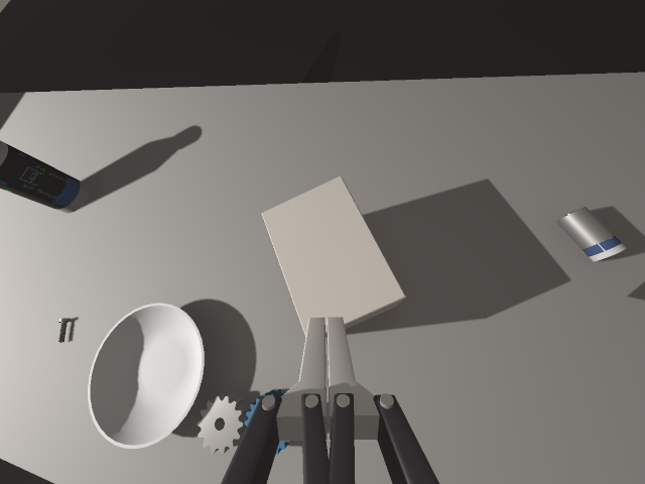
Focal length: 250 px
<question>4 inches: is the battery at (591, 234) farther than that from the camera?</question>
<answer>Yes</answer>
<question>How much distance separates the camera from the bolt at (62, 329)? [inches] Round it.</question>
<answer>13 inches</answer>
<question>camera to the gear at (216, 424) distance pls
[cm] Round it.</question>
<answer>26 centimetres</answer>
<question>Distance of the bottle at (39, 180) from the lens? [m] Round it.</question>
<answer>0.36 metres</answer>
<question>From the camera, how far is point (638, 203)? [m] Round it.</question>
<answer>0.26 metres</answer>
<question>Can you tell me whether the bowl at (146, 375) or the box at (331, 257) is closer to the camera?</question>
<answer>The box</answer>
